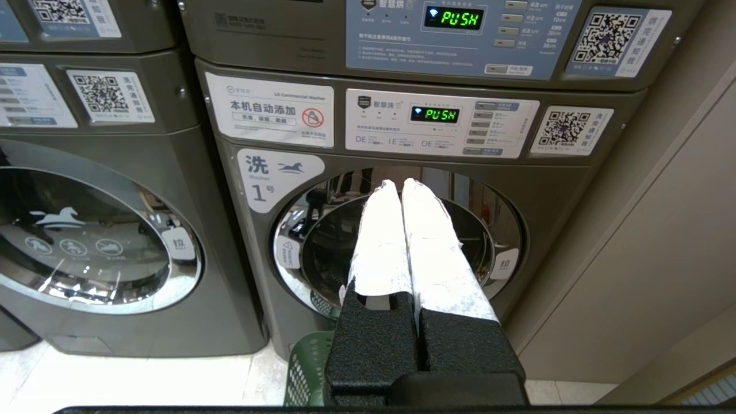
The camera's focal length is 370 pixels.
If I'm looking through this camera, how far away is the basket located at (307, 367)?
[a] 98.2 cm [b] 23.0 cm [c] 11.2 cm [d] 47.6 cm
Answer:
[a] 98.2 cm
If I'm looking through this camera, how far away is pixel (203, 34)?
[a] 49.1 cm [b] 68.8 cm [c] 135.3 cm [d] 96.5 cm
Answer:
[a] 49.1 cm
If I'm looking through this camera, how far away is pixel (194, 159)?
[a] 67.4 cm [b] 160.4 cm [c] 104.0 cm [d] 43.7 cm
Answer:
[a] 67.4 cm
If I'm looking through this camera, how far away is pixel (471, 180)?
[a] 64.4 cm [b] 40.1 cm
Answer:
[a] 64.4 cm
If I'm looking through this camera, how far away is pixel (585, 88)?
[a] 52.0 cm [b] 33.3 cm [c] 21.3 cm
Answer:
[a] 52.0 cm
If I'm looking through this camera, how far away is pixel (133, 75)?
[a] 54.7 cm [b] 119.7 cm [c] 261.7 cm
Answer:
[a] 54.7 cm
